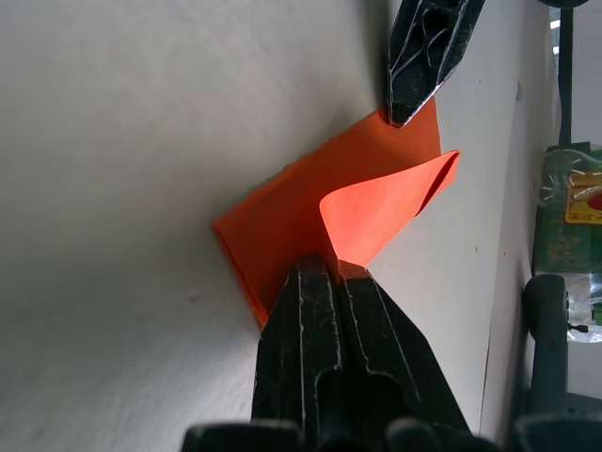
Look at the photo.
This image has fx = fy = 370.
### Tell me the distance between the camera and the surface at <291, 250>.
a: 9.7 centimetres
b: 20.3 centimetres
a

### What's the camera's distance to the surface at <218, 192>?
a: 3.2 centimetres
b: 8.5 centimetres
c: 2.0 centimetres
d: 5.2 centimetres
b

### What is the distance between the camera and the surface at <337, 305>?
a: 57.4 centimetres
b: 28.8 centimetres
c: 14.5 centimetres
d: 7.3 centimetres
d

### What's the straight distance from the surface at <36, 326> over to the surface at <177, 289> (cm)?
2.5 centimetres.

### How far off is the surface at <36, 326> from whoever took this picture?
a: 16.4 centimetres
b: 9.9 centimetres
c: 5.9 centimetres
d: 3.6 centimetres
c

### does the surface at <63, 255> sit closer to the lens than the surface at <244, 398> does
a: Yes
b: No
a

